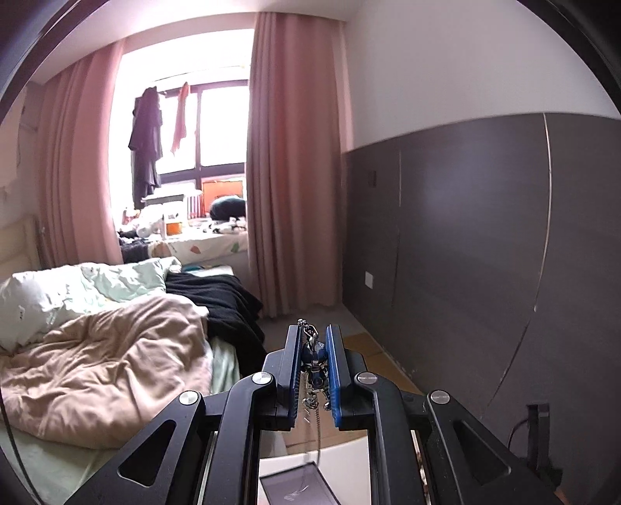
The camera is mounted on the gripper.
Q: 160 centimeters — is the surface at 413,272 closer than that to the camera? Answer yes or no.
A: Yes
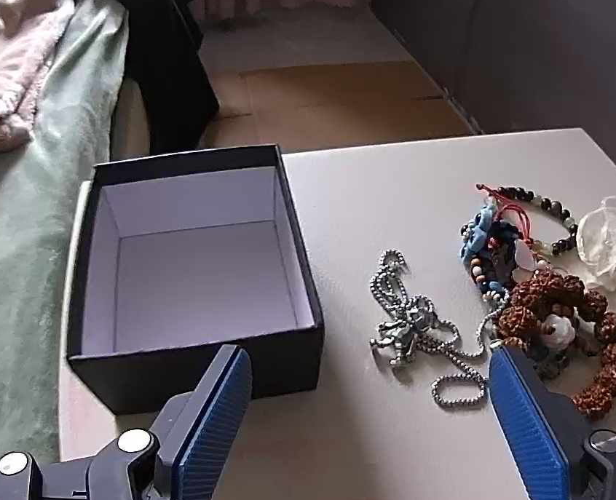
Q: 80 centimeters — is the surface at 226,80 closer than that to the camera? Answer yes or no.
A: No
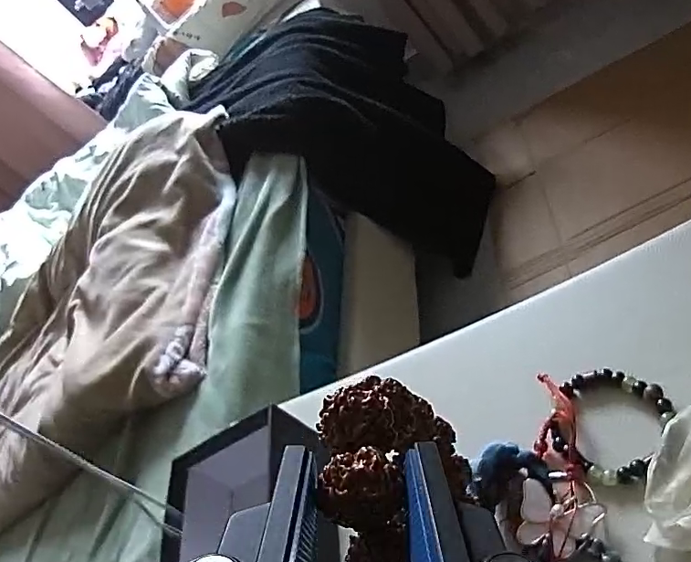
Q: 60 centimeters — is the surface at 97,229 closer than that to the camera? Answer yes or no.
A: No
